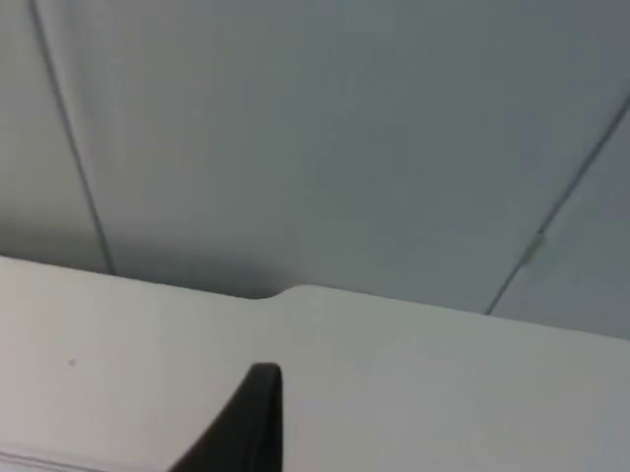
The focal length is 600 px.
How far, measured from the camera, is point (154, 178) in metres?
0.53

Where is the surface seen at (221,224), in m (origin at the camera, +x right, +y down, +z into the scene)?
(-0.088, -0.027, 0.571)

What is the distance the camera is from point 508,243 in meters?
0.52

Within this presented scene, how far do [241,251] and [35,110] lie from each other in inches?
8.66

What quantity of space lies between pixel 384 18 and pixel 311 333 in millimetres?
317

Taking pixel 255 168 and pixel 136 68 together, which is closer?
pixel 136 68

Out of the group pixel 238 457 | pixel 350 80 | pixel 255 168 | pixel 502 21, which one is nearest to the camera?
pixel 238 457

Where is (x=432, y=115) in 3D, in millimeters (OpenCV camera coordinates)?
(83, -96, 420)

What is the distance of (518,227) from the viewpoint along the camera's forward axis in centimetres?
50.0

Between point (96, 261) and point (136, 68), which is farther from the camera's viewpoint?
point (96, 261)

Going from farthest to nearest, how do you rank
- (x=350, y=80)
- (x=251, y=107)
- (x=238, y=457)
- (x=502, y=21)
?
(x=251, y=107)
(x=350, y=80)
(x=502, y=21)
(x=238, y=457)

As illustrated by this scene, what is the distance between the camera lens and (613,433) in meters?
0.55

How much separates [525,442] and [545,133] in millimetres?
280

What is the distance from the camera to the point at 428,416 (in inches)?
21.44

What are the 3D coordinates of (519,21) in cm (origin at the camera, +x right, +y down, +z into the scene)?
(11.9, -13.5, 35.2)

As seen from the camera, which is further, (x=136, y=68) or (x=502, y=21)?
(x=136, y=68)

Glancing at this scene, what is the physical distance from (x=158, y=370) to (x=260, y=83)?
0.28m

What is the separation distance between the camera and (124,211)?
58.3 centimetres

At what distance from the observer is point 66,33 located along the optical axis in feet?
1.39

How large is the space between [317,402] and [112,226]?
0.27m

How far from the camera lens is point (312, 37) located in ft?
1.27

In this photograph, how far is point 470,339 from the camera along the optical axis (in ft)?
1.96

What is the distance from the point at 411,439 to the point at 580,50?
1.114ft
